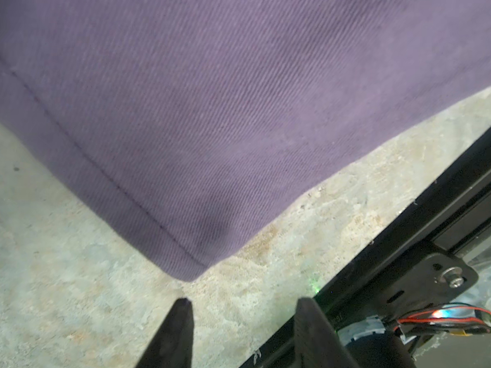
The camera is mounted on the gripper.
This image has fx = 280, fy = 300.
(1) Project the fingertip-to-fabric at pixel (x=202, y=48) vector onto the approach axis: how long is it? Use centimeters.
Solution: 4.2 centimetres
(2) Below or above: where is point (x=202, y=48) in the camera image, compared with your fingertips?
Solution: above
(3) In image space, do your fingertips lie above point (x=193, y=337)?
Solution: yes
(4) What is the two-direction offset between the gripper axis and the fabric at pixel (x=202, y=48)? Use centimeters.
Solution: 1.5 centimetres left, 7.3 centimetres up
